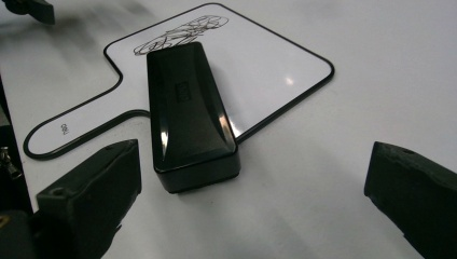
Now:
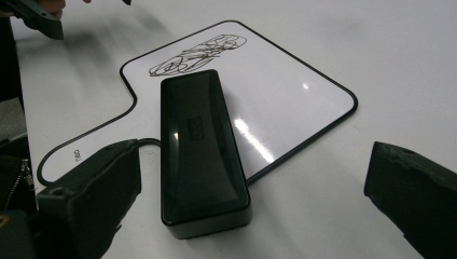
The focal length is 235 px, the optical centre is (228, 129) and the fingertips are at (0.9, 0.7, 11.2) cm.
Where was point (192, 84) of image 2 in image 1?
[177, 55]
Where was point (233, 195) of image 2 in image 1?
[222, 144]
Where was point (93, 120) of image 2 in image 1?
[79, 96]
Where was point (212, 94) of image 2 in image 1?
[198, 63]
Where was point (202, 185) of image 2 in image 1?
[191, 138]
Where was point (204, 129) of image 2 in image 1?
[191, 92]
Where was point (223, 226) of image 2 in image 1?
[213, 175]
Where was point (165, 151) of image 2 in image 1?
[154, 114]
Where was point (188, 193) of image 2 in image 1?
[178, 145]
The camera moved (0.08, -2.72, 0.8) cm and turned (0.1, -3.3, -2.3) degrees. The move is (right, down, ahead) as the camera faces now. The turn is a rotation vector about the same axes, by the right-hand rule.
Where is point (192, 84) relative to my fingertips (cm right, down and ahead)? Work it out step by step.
In image 1: (177, 55)
Lens distortion: small
Corrected for the turn = (177, 55) rotated by (-0.1, 3.3, 2.3) degrees = (194, 55)
Shift in y = 55 − 84 = -29 px
Pixels from centre = 55 − 129 = -74 px
Depth = (focal length × move down − pixels from centre × move ahead) ÷ shift = (235 × (-2.72) − (-74) × 0.8) ÷ (-29) = (-639.2 − (-59.2)) ÷ (-29) = -580 ÷ (-29) = 20.0 cm
Right of the camera = (x − centre x) × depth ÷ focal length = (192 − 228) × 20.0 ÷ 235 = -3.1 cm
Down from the camera = (y − centre y) × depth ÷ focal length = (84 − 129) × 20.0 ÷ 235 = -3.8 cm
Offset = (right, down, depth) − fingertips = (-3.1, -3.8, 20.0) − (0.9, 0.7, 11.2) = (-4.0, -4.5, 8.8) cm
Between the fingers? no
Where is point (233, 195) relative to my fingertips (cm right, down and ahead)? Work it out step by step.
In image 1: (222, 144)
Lens distortion: small
Corrected for the turn = (222, 144) rotated by (-0.1, 3.3, 2.3) degrees = (235, 144)
Shift in y = 144 − 195 = -51 px
Pixels from centre = 144 − 129 = 15 px
Depth = (focal length × move down − pixels from centre × move ahead) ÷ shift = (235 × (-2.72) − 15 × 0.8) ÷ (-51) = (-639.2 − 12) ÷ (-51) = -651.2 ÷ (-51) = 12.8 cm
Right of the camera = (x − centre x) × depth ÷ focal length = (233 − 228) × 12.8 ÷ 235 = 0.3 cm
Down from the camera = (y − centre y) × depth ÷ focal length = (195 − 129) × 12.8 ÷ 235 = 3.6 cm
Offset = (right, down, depth) − fingertips = (0.3, 3.6, 12.8) − (0.9, 0.7, 11.2) = (-0.6, 2.9, 1.6) cm
Between the fingers? no
